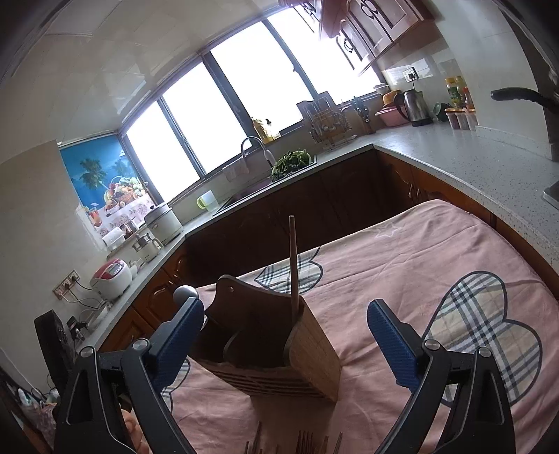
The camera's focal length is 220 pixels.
Going by depth from the camera, is the spot at 242,219 the nearer one relative to the spot at 312,167? Reply YES or NO. NO
What is the depth value of the spot at 182,356? Report lengths in centimetres. Roughly is fine. 8
Has the spot at 379,295 got more than 59 centimeters of space between it and the camera? Reply YES or NO. NO
